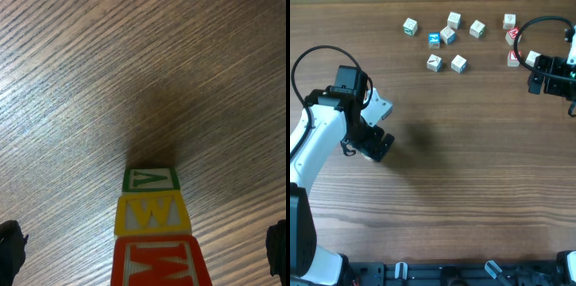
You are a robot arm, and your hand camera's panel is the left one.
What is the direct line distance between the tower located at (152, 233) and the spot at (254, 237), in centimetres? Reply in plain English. The segment joining the tower located at (152, 233) and the spot at (254, 237) has a length of 10.5 cm.
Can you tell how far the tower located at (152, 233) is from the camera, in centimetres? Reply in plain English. The tower located at (152, 233) lies at roughly 9.9 cm from the camera.
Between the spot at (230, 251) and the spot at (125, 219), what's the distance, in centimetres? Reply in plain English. The real-world distance between the spot at (230, 251) and the spot at (125, 219) is approximately 10.2 cm.
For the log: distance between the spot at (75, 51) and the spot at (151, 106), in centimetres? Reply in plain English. From the spot at (75, 51) to the spot at (151, 106) it is 4.9 cm.
